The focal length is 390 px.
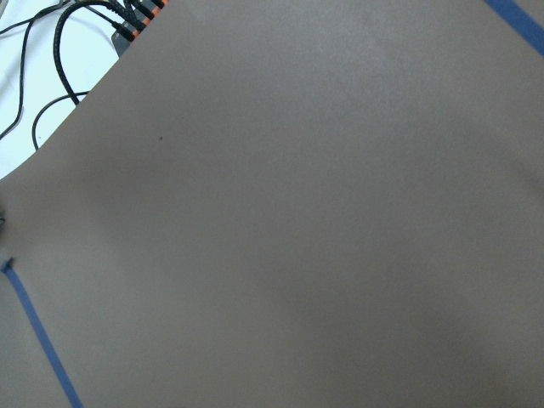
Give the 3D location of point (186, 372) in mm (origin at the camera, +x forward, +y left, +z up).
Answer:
(275, 61, -119)

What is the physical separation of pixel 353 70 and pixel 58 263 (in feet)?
0.90

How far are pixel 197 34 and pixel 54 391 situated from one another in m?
0.30

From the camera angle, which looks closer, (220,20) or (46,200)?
(220,20)

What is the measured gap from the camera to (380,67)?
24.3 cm

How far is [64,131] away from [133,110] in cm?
7.2

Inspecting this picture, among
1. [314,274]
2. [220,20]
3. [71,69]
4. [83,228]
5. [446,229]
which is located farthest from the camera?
[71,69]

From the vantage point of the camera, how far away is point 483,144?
0.22 metres

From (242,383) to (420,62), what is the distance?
9.14 inches

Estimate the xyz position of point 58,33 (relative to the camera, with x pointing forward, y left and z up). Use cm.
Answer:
(33.9, 18.6, 14.6)

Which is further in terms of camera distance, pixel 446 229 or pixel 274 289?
pixel 274 289

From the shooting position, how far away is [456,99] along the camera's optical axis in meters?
0.23

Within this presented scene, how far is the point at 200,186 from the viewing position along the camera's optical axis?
28.2cm

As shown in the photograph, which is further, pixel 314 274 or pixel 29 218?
pixel 29 218

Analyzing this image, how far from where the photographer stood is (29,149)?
0.49 metres

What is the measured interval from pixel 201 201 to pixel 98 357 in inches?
5.85

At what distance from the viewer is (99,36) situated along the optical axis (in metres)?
0.45

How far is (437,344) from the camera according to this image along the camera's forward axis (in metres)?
0.22

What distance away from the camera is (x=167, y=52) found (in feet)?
0.98

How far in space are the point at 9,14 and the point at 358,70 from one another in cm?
50.2

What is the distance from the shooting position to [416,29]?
9.32 inches

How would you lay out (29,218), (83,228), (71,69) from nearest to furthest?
(83,228) < (29,218) < (71,69)

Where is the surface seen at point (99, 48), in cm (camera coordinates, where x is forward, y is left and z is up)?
(45.1, 19.9, 17.8)
